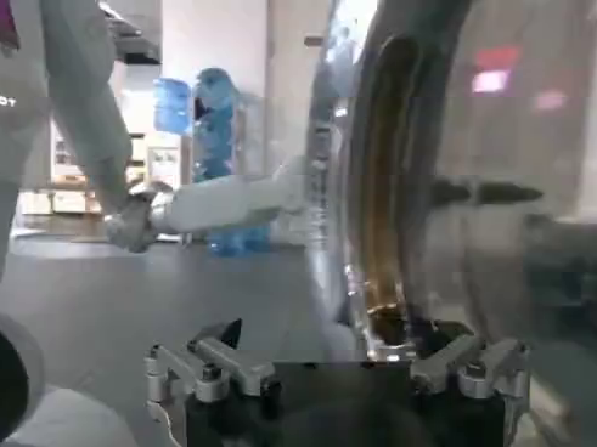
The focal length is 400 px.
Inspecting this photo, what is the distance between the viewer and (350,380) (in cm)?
14.4

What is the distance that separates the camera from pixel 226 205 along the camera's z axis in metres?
0.571

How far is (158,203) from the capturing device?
1.986 feet

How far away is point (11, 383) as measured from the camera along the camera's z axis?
40.6 cm

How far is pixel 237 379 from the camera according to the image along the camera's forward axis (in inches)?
5.45

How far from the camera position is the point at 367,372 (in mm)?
148

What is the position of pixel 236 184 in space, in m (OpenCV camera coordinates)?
(-0.086, -0.055, 0.568)

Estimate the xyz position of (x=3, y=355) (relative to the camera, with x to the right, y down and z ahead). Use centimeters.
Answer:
(-29.3, 13.1, 40.3)

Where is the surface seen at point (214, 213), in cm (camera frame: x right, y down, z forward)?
(-11.8, -1.4, 57.6)

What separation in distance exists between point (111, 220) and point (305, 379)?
55.3cm

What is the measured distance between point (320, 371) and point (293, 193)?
15.89 inches

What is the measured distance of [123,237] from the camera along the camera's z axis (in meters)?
0.623

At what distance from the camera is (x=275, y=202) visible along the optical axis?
552 mm

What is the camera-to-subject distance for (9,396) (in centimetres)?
40.3
